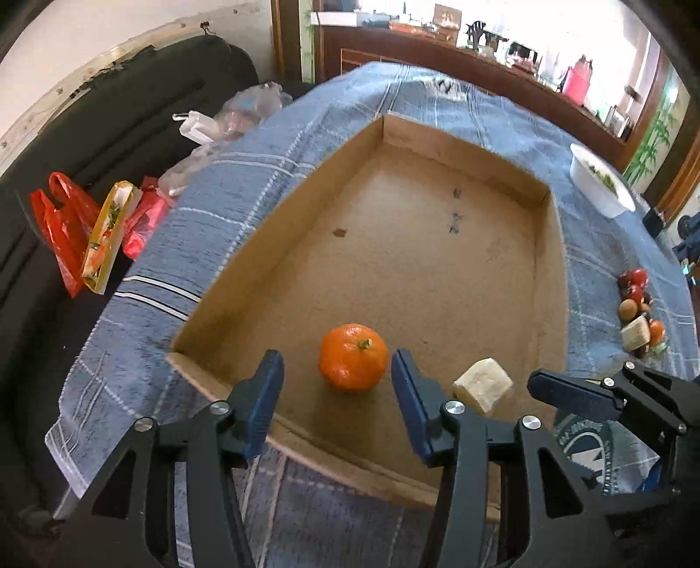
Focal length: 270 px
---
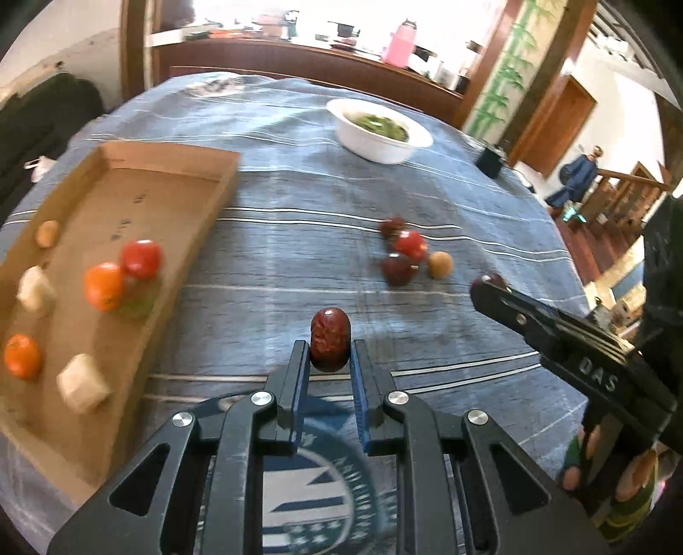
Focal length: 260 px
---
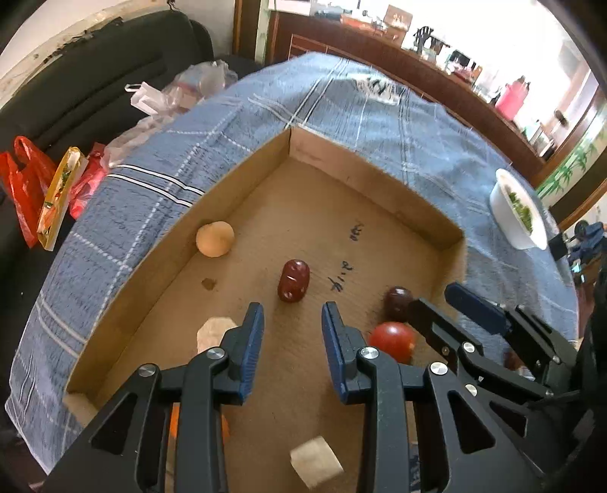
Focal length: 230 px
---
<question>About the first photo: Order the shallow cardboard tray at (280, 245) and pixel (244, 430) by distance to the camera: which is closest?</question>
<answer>That's pixel (244, 430).</answer>
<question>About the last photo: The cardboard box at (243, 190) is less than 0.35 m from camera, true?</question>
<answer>Yes.</answer>
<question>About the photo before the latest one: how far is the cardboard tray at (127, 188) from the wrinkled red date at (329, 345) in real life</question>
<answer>That's roughly 0.271 m.</answer>
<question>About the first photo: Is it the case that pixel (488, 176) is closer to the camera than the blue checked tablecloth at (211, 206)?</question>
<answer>No.</answer>
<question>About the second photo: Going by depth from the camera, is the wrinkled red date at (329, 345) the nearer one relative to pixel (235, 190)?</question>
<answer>Yes.</answer>
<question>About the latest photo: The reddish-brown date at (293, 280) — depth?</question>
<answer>0.156 m.</answer>
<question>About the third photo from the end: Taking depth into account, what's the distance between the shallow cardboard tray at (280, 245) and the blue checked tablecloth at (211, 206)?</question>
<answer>roughly 0.077 m</answer>
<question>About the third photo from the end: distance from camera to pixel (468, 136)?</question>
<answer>Roughly 0.308 m from the viewpoint.</answer>
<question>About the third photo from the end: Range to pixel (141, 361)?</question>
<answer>Looks like 0.127 m.</answer>
